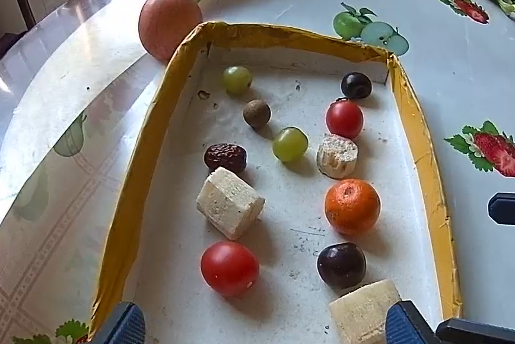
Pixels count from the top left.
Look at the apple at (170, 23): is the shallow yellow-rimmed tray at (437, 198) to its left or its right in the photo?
Right.

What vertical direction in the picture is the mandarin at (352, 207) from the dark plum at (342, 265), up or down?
Up.

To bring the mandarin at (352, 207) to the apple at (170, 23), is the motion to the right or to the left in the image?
Left.

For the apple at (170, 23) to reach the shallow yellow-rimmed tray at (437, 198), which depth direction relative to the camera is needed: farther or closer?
Closer.

